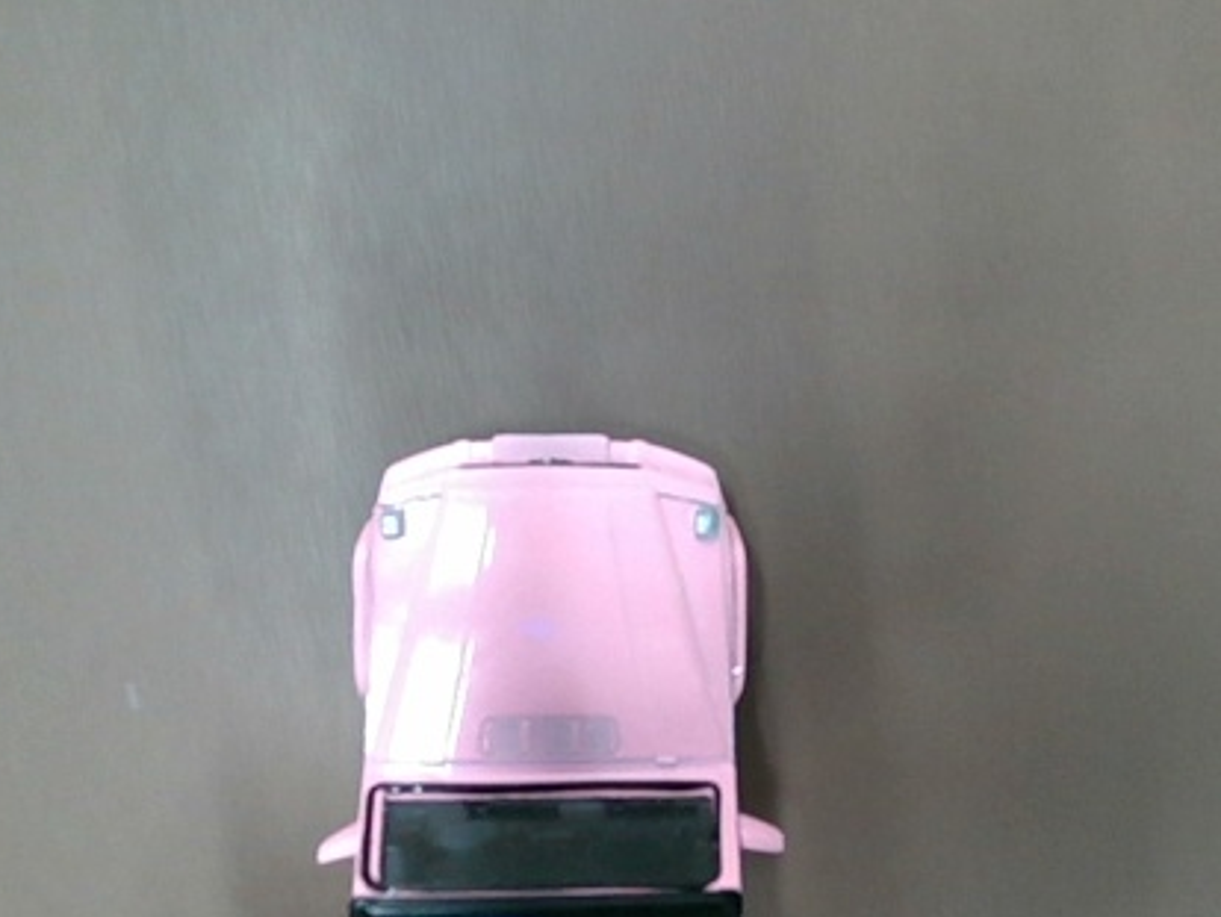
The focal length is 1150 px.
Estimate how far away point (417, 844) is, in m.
0.133
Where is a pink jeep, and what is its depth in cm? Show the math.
Pixel: (544, 579)
Opposite edges: (545, 437), (550, 891)
Size in pixels = sqrt((550 - 545)**2 + (891 - 437)**2) = 454 px
Physical size ~ 5.9 cm
Depth = focal length * physical size / size in pixels = 1150 * 5.9 / 454 = 14.9 cm
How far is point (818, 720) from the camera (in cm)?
16.7
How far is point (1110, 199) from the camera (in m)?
0.160
